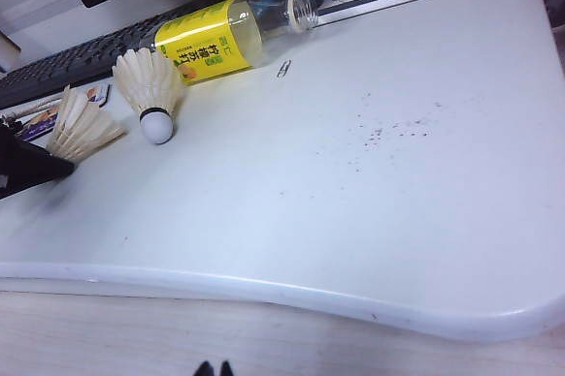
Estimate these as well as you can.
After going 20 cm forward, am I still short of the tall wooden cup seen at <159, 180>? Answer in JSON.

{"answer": null}

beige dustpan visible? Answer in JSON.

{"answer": false}

